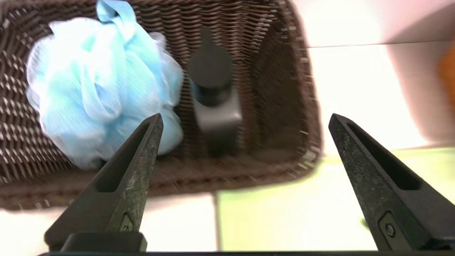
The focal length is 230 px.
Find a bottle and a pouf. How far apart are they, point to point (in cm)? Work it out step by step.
Bottle: pixel (214, 96), depth: about 16.3 cm
Pouf: pixel (99, 89), depth: about 17.4 cm
Offset in the image plane: about 8.9 cm
Depth offset = 17.4 - 16.3 = 1.1 cm
Total distance = sqrt(offset in the image plane^2 + depth offset^2) = sqrt(8.9^2 + 1.1^2) = 9.0 cm
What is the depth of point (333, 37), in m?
0.326
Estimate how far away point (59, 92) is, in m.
0.173
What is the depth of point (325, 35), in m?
0.318
